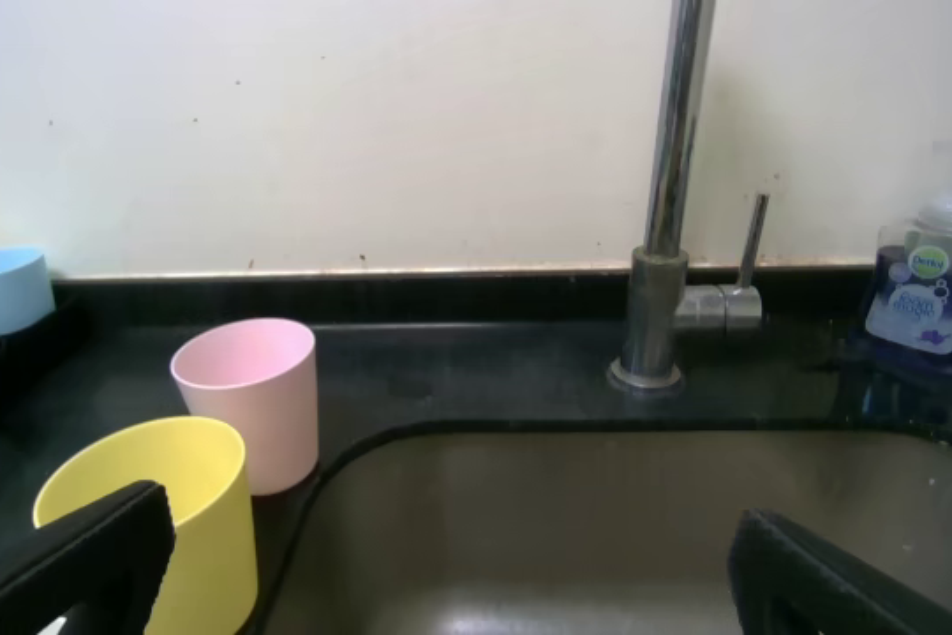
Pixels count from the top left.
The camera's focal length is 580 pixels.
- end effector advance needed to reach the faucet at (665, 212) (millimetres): 287
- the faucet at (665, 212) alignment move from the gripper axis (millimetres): 130 right / 35 down
